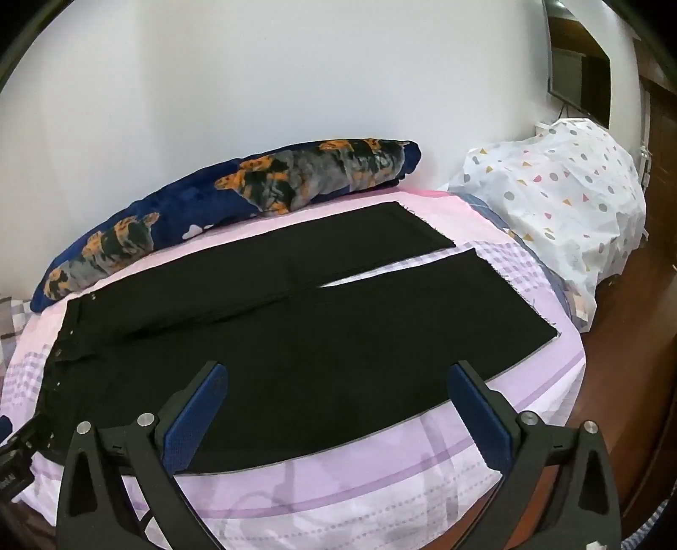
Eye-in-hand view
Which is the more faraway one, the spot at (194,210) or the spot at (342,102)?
spot at (342,102)
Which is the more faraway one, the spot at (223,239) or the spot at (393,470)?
spot at (223,239)
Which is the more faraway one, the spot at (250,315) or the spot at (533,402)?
spot at (250,315)
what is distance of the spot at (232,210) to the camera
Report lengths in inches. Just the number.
19.0
